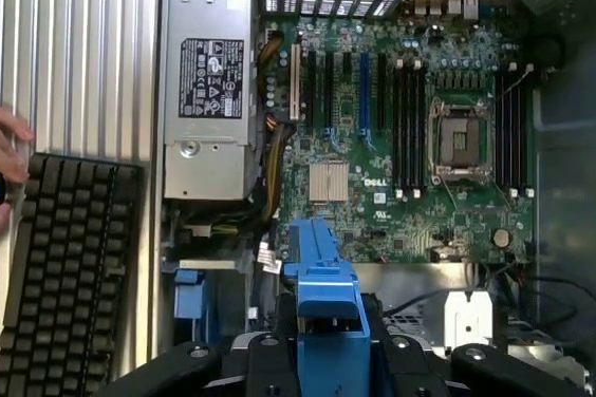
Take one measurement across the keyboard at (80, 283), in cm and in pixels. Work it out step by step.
Physical span ~ 12.3 cm
Opposite edges: (11, 272), (123, 290)
Span in pixels = sqrt((123 - 11)**2 + (290 - 272)**2) = 113 px
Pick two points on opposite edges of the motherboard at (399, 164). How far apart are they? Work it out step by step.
Physical span ~ 28.7 cm
Opposite edges: (398, 20), (401, 262)
Span in pixels = sqrt((401 - 398)**2 + (262 - 20)**2) = 242 px
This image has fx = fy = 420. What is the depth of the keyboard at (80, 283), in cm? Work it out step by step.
Depth = focal length * physical span / span in pixels = 420 * 12.3 / 113 = 45.7 cm
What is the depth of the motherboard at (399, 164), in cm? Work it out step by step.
Depth = focal length * physical span / span in pixels = 420 * 28.7 / 242 = 49.8 cm
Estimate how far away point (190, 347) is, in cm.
9.4
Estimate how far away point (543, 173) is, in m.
0.483
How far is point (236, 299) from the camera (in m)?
0.451
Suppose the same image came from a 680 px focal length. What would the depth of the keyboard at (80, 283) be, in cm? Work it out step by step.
Depth = focal length * physical span / span in pixels = 680 * 12.3 / 113 = 74.0 cm
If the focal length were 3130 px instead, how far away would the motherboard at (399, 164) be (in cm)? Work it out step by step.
Depth = focal length * physical span / span in pixels = 3130 * 28.7 / 242 = 371.2 cm
